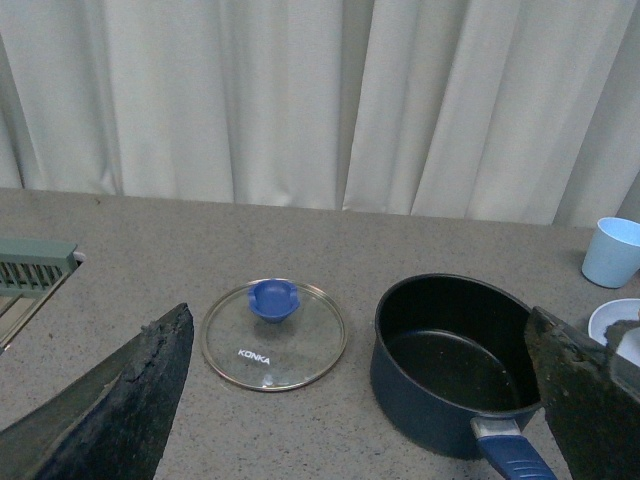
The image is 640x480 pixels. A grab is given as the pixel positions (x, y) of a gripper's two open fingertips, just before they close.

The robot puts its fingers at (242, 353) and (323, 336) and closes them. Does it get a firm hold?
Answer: No

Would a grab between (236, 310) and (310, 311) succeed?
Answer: Yes

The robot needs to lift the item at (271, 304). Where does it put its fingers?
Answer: [[239, 318], [307, 316]]

